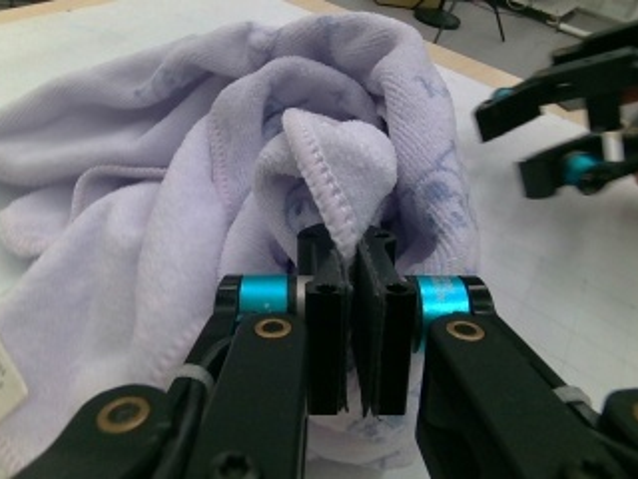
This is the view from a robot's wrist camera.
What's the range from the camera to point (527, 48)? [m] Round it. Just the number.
2.41

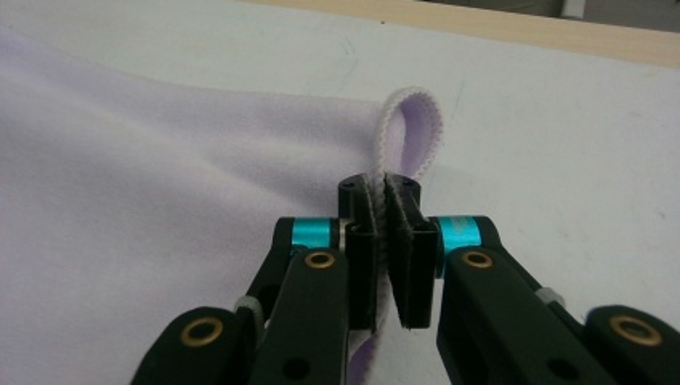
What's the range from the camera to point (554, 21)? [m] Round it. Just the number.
0.27

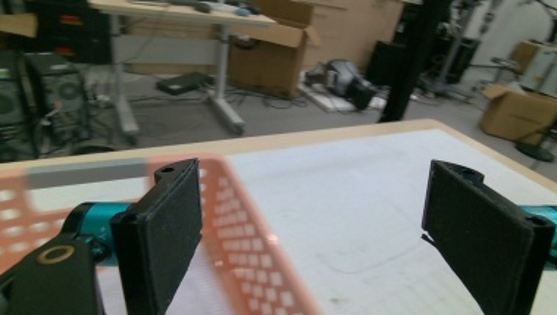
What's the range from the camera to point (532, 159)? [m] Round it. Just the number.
2.29

